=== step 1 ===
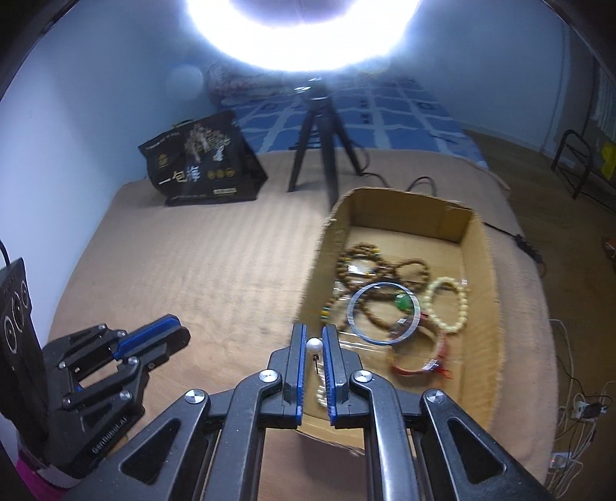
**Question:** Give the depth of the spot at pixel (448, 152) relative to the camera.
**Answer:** 428mm

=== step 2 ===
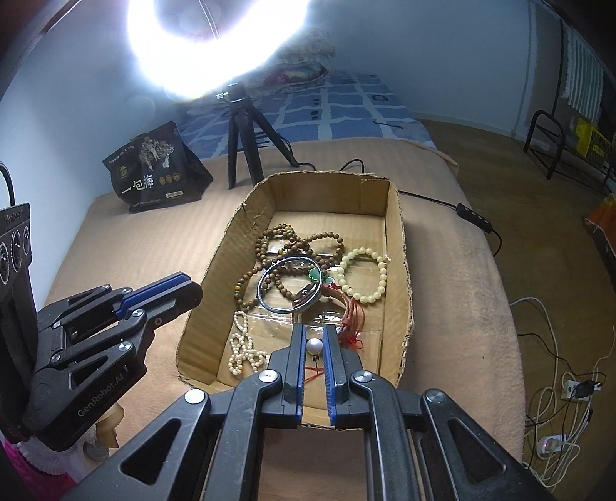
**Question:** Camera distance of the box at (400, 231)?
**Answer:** 213mm

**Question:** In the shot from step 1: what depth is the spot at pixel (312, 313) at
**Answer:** 214mm

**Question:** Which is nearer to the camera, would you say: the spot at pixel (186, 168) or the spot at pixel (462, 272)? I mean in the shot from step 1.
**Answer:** The spot at pixel (462, 272)

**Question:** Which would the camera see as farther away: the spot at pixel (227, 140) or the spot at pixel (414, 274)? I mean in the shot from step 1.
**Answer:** The spot at pixel (227, 140)

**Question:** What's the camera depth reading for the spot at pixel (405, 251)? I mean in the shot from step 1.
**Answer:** 279mm

